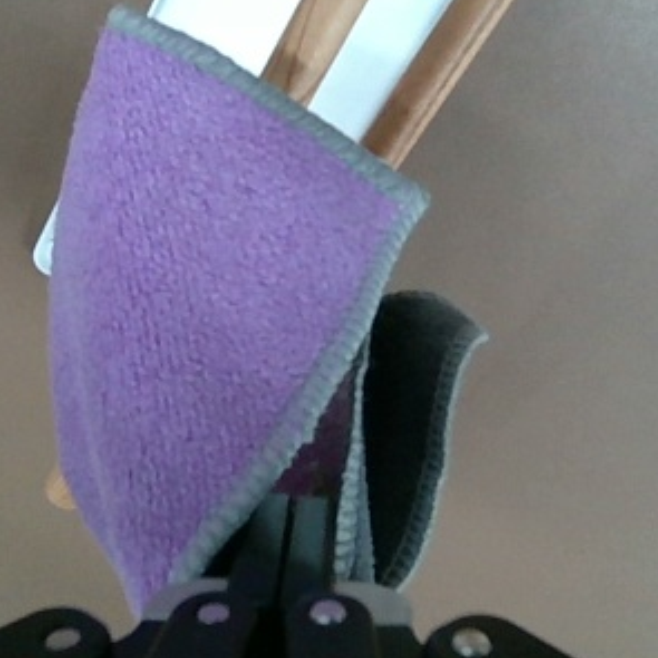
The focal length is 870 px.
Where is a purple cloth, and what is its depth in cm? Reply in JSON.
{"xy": [228, 244], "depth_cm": 15.0}
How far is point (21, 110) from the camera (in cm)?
35.2
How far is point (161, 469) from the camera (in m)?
0.145
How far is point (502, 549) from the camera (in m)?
0.514
